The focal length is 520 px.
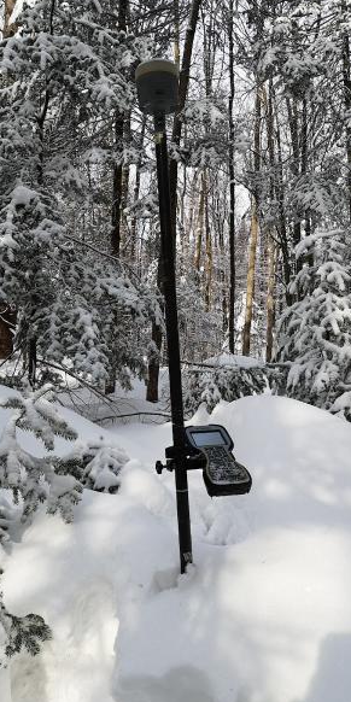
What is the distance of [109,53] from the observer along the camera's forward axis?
7.56m

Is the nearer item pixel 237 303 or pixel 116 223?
pixel 116 223

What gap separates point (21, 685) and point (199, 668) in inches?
31.7

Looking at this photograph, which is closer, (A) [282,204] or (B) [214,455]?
(B) [214,455]

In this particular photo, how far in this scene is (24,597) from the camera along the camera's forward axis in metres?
2.42

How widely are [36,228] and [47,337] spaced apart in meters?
1.42

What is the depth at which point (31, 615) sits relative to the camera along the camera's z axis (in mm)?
2149

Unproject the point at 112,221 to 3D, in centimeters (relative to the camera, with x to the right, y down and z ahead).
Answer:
(-121, -251, 1000)

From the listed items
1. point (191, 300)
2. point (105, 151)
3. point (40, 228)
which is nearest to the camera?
point (40, 228)

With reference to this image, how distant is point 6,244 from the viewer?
5.78 metres

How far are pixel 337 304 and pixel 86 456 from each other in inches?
173

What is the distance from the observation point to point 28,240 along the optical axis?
663cm

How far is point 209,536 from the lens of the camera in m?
3.14

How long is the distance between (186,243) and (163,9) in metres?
16.4

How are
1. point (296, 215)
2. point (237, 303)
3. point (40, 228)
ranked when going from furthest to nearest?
1. point (237, 303)
2. point (296, 215)
3. point (40, 228)

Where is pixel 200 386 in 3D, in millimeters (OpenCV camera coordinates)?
(421, 591, 8590)

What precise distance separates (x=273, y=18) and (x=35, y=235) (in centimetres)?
744

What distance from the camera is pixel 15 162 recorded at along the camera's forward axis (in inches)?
279

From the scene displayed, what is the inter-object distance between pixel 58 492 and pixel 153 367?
791 cm

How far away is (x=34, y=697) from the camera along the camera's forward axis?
2.20 meters

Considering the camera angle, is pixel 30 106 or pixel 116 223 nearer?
pixel 30 106

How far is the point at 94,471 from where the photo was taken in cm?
352

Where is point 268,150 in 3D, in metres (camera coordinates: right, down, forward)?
(3.12, -6.75, 17.30)
